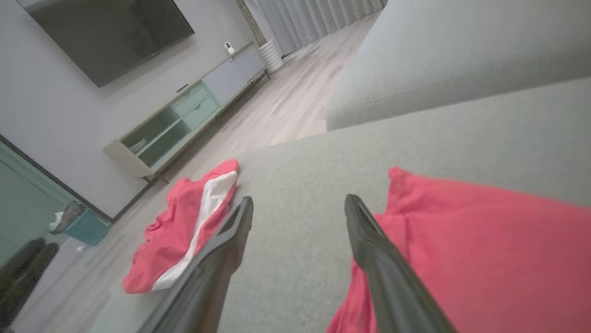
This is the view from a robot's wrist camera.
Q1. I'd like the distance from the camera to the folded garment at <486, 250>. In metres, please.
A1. 0.103 m

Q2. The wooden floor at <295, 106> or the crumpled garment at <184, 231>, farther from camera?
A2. The wooden floor

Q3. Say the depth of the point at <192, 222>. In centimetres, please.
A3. 32.8 cm

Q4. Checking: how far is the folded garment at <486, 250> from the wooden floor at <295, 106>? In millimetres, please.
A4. 1775 mm

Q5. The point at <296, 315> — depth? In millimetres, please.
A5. 173 mm

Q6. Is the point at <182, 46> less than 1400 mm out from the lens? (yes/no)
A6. No

